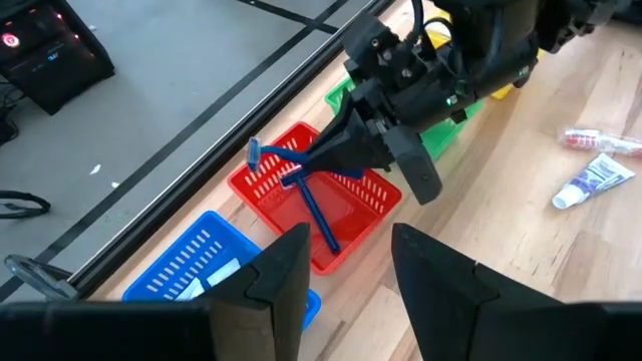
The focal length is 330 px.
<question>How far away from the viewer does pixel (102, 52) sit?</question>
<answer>approximately 197.6 cm</answer>
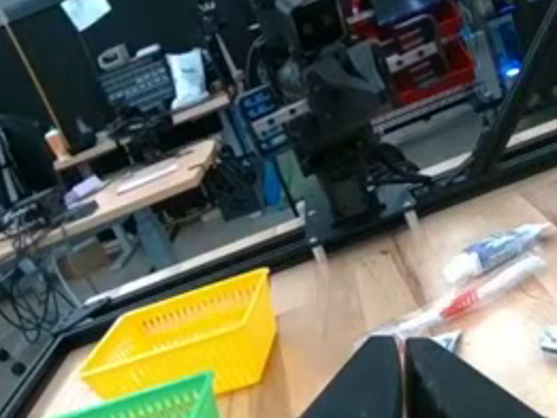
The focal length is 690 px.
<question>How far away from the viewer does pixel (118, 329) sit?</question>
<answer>approximately 63.9 cm</answer>
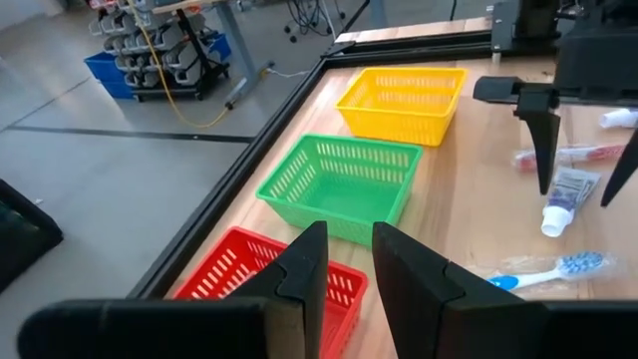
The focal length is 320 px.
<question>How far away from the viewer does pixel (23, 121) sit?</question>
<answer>approximately 371.5 cm</answer>
